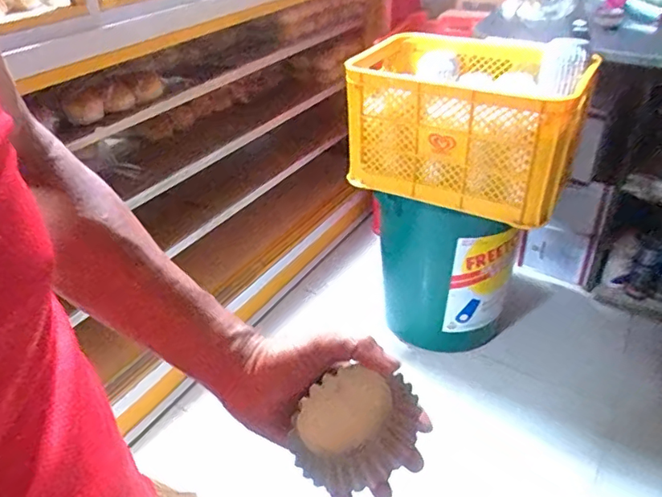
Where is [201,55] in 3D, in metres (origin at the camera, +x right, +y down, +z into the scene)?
(-0.355, -0.526, 1.499)

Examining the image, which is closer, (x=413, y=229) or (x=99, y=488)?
(x=99, y=488)

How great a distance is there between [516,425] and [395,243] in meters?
0.586

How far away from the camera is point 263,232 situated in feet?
6.320

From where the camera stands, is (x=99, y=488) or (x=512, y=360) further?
(x=512, y=360)

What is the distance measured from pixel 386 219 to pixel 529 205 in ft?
1.376

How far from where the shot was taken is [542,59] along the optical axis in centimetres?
118.0

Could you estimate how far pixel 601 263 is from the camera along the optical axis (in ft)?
5.813

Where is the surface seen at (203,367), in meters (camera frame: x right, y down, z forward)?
(-0.095, 0.088, 0.408)

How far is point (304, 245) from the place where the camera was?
6.088 ft

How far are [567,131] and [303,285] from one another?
104.7 centimetres

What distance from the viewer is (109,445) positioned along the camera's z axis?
0.282m

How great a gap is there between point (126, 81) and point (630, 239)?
148.3 centimetres

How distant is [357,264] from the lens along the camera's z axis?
5.653 feet

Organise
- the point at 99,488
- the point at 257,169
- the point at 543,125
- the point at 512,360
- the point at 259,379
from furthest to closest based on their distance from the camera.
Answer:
the point at 257,169 → the point at 512,360 → the point at 543,125 → the point at 259,379 → the point at 99,488

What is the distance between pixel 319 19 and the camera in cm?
164.4

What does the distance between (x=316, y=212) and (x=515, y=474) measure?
3.180ft

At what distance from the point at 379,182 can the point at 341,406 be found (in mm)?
947

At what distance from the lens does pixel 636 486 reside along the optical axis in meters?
1.339

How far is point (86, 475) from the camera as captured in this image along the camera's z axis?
0.253m

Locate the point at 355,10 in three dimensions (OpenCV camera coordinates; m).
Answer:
(0.078, -0.755, 1.737)

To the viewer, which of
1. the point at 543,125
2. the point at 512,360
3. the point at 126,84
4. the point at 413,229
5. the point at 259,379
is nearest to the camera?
the point at 259,379

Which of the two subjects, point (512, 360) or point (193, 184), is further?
point (193, 184)
